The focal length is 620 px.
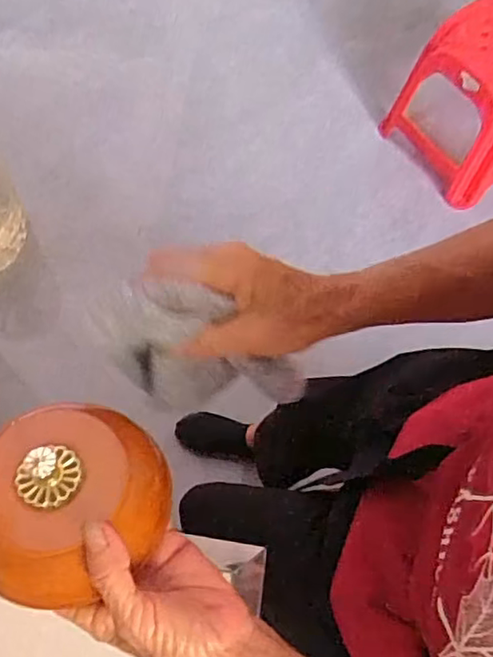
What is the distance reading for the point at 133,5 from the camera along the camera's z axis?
1.64 meters

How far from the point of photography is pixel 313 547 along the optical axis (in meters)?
0.60

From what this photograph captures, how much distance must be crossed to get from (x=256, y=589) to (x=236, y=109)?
124.0 centimetres

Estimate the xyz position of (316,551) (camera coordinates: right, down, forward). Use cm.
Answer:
(6.8, 21.9, 59.8)

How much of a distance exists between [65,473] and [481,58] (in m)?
1.28

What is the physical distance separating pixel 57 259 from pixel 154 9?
0.72 metres

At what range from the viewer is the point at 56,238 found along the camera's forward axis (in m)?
1.37

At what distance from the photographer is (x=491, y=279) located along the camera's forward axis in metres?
0.41

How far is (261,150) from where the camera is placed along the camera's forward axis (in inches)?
60.38

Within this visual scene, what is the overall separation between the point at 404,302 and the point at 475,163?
110.0cm

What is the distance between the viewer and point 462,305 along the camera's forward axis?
0.42 metres

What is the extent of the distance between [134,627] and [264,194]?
1.30 metres

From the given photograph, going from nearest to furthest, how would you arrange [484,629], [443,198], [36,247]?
[484,629] < [36,247] < [443,198]

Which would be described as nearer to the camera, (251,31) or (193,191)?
(193,191)

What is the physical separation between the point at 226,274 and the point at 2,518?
0.606 ft

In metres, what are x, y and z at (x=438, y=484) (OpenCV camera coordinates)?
(0.127, 0.106, 0.426)

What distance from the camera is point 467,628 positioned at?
31.2 cm

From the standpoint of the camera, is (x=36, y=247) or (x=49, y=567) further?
(x=36, y=247)

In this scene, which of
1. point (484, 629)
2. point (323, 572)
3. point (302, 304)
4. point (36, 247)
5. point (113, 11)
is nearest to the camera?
point (484, 629)

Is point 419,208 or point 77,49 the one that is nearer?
point 419,208

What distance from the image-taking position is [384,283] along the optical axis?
0.39 m

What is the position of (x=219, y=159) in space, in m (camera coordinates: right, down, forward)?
(-0.069, -0.388, 1.504)

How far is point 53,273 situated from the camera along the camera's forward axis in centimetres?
140.7
